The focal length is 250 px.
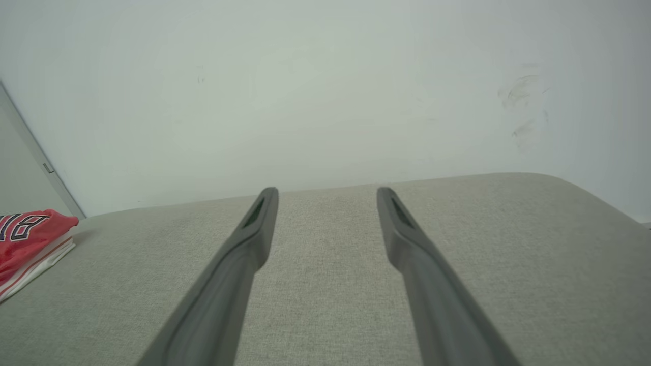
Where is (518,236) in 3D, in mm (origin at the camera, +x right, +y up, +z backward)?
(240, -70, -299)

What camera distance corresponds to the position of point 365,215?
15.24 inches

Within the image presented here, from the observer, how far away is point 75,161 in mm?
787

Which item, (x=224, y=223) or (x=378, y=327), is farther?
(x=224, y=223)

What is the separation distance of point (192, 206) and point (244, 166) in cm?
19.8

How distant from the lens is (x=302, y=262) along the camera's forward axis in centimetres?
31.1

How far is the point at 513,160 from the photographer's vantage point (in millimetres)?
608

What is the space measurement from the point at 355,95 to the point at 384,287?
0.46 meters

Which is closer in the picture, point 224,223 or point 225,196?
point 224,223

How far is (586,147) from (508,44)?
330 millimetres

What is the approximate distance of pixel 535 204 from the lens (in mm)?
353

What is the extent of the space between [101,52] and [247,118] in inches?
16.74

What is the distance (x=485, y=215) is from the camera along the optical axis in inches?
13.58

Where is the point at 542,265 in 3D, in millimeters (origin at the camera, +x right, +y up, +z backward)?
(235, -91, -256)

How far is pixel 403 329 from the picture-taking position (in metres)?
0.22

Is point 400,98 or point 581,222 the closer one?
point 581,222

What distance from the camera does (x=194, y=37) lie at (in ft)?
1.91
